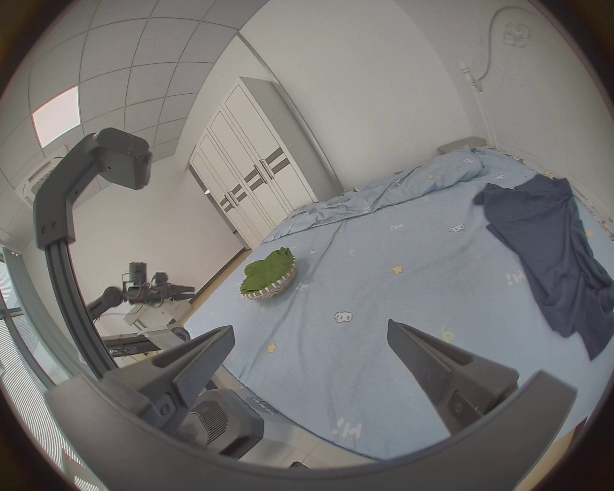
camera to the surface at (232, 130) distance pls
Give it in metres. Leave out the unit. 1.483
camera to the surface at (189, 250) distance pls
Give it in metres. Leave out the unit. 3.028
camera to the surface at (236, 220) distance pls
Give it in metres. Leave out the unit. 2.427
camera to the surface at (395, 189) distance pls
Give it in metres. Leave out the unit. 0.779
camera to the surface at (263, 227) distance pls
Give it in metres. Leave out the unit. 2.240
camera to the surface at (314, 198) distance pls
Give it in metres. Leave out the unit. 1.616
